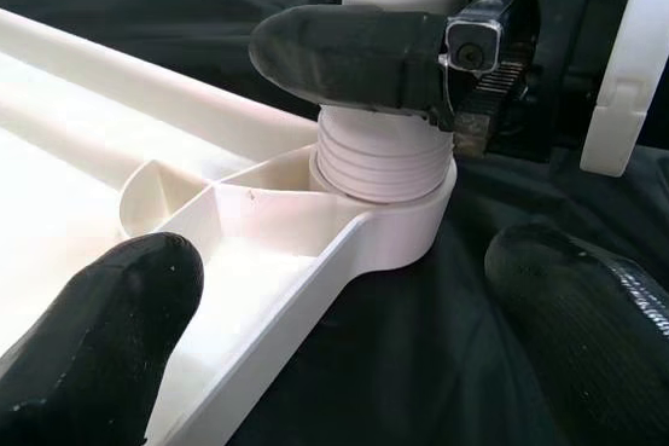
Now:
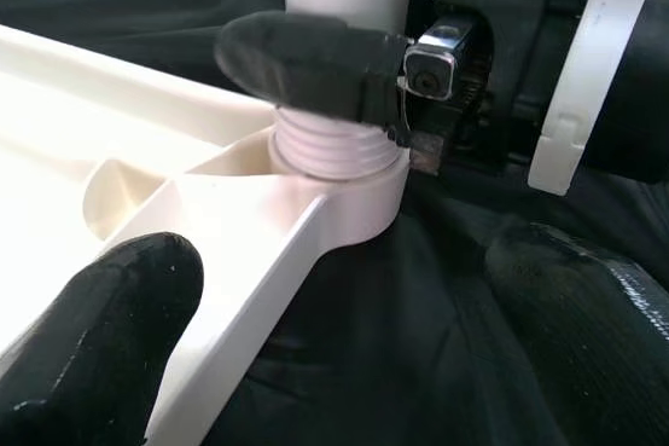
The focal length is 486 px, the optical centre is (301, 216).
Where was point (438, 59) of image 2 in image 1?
moved
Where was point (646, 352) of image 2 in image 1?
on the gripper
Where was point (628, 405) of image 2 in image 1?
on the gripper
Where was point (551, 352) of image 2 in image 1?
on the gripper
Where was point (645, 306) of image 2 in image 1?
on the gripper
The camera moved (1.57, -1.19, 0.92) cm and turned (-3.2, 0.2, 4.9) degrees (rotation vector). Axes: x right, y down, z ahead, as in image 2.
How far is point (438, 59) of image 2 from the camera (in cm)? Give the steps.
Match in image 1: it moved, so can't triangulate
Estimated depth ≈ 10.1 cm
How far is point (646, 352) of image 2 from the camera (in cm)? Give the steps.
Match in image 1: it moves with the camera, so can't triangulate
Estimated depth ≈ 6.1 cm
